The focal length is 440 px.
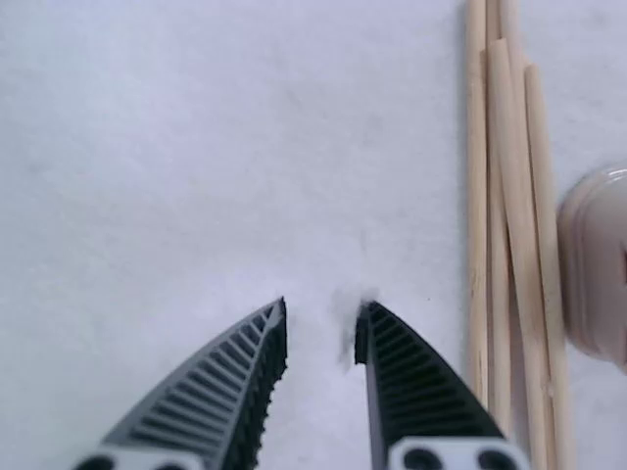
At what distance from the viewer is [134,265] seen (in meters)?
0.164

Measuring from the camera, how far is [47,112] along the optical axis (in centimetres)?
15.2

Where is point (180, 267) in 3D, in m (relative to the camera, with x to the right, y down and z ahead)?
(-0.049, 0.012, 0.164)

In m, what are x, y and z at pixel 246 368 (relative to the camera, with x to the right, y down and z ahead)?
(-0.016, 0.031, 0.103)

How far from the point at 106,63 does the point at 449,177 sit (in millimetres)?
122

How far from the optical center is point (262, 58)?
146 millimetres

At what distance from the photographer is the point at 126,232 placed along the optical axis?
0.161 metres

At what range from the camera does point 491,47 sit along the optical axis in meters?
0.140

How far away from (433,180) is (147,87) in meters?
0.102

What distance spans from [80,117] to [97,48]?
0.024 meters

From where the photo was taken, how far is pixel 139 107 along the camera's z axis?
0.151 m

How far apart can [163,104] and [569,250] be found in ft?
0.486

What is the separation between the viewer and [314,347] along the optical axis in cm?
17.0

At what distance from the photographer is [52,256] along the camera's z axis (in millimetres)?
164

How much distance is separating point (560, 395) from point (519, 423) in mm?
21

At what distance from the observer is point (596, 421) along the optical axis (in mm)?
173

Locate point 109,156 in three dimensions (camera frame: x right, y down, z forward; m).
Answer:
(-0.071, -0.028, 0.155)

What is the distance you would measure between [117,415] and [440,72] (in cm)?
17.8
